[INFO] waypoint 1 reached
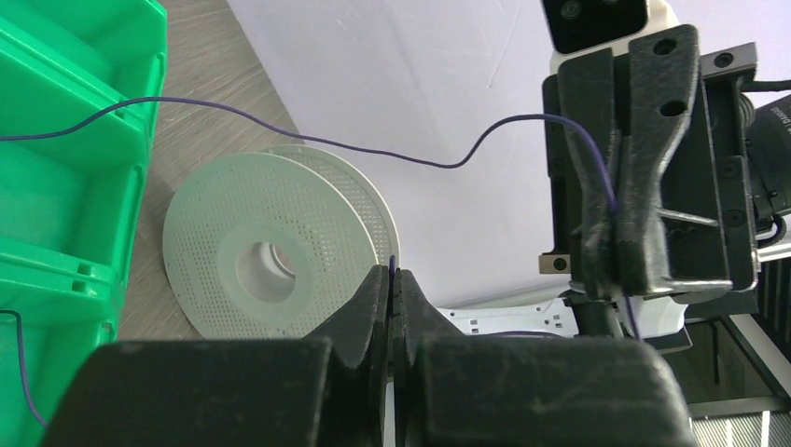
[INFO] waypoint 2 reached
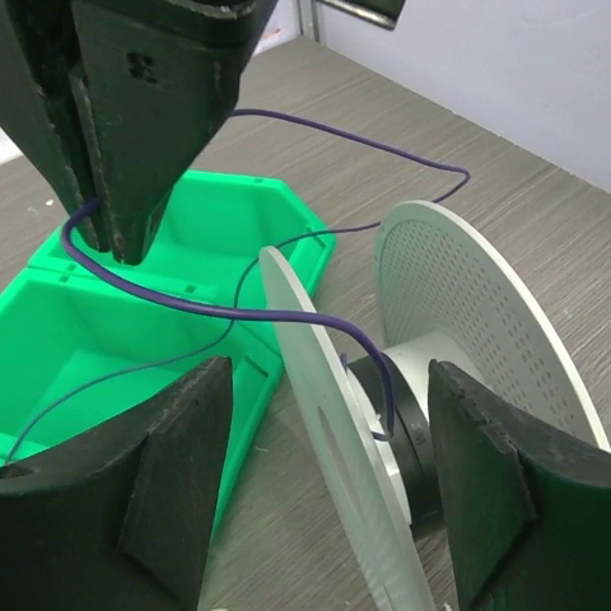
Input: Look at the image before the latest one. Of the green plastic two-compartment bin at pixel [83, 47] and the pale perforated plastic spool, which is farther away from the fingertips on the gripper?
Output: green plastic two-compartment bin
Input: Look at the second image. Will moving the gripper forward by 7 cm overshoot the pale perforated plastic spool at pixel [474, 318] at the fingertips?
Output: Yes.
